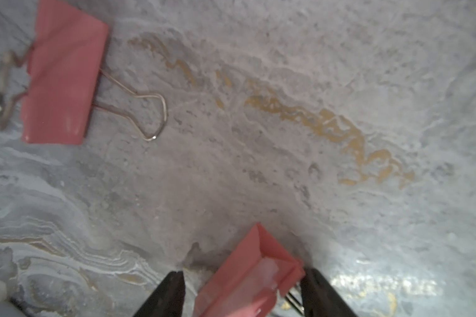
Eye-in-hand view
Input: From the tips of the fingers, how far is it to the pink clip at (240, 290) (millimetres)?
Output: Something like 13 millimeters.
